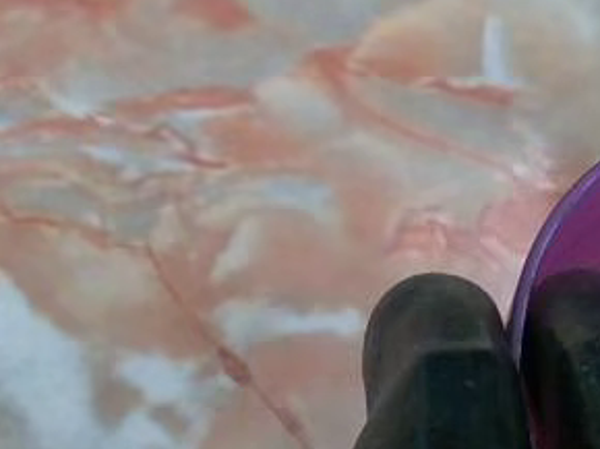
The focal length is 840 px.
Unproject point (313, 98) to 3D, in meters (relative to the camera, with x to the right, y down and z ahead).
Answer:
(0.005, -0.039, 0.262)

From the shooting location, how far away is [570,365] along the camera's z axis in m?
0.073

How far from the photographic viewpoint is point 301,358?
0.695 feet

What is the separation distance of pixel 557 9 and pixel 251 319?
0.153 m

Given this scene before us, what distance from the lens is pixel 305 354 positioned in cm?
21.2

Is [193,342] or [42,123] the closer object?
[193,342]

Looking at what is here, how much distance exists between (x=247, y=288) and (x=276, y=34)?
0.316ft

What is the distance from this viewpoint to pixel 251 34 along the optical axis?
279 millimetres

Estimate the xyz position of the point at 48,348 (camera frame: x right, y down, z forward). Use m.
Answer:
(-0.064, 0.032, 0.217)

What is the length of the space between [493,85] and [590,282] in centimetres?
18.1

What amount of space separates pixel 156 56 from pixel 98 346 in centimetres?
10.3

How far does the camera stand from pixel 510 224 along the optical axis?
0.232m

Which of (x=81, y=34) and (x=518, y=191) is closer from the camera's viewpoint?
(x=518, y=191)

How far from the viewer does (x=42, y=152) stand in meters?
0.254

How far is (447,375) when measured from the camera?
0.070m

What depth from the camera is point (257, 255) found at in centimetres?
23.0

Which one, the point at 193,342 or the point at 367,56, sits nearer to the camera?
the point at 193,342

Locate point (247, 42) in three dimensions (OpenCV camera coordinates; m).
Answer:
(-0.017, -0.058, 0.277)

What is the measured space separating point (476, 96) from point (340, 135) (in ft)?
0.151

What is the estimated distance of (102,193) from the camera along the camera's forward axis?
245 millimetres
